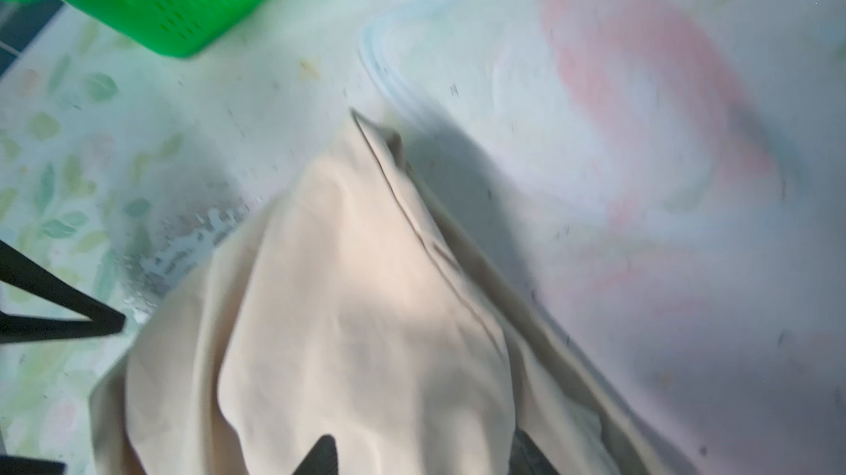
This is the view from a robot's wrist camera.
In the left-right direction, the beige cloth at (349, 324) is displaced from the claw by 0.032m to the left.
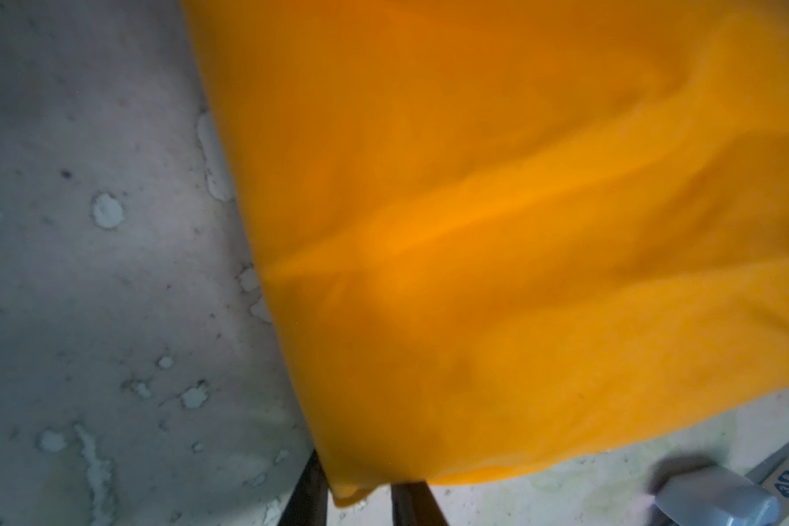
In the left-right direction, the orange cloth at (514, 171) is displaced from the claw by 0.034m to the right.
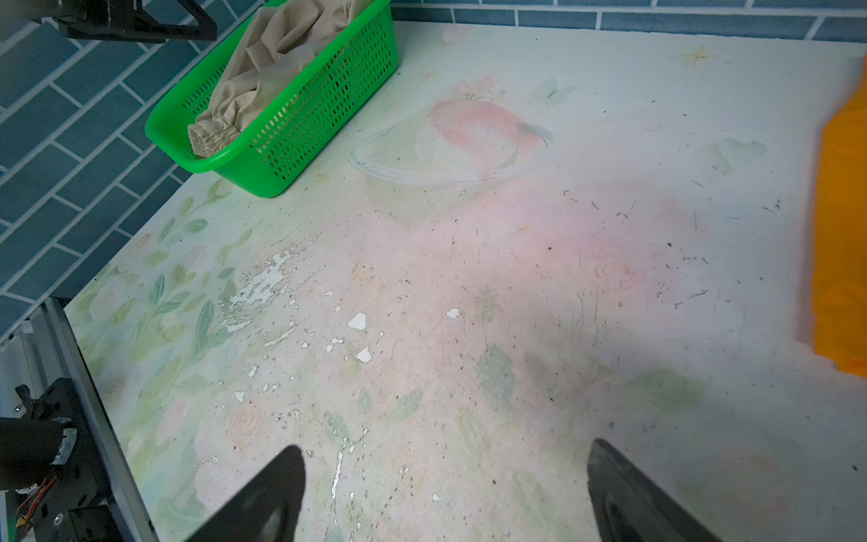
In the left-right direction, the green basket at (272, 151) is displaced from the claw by 0.211m to the left.
